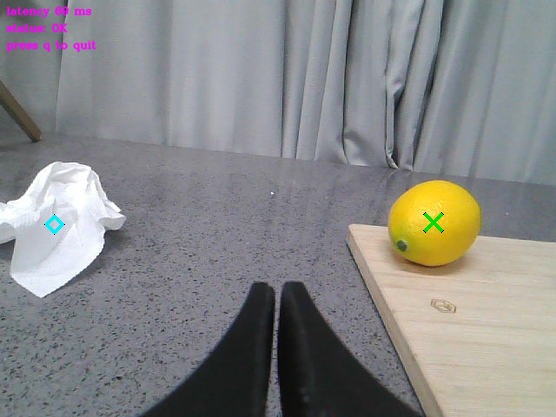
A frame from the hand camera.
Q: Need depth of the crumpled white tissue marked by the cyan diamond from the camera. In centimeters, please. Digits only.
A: 34.2
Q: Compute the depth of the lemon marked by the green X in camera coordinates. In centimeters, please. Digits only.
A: 32.7
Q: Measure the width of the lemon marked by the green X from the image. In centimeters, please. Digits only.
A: 7.1
